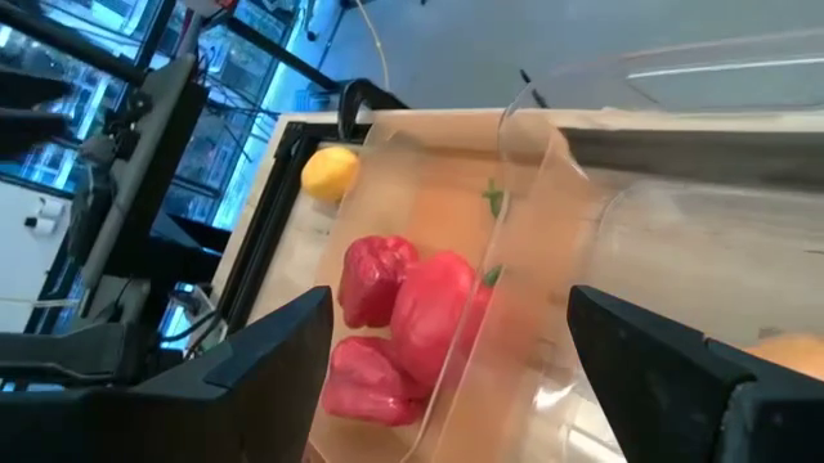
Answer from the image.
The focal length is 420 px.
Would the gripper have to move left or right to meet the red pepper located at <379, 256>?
left

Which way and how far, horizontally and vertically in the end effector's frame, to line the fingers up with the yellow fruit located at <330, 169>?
110 mm left, 38 mm down

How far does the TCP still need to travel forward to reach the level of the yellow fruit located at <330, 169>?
351 mm

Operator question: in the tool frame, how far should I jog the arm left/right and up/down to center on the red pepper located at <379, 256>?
44 mm left, 77 mm down

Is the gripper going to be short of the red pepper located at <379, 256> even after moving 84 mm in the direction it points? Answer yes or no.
yes

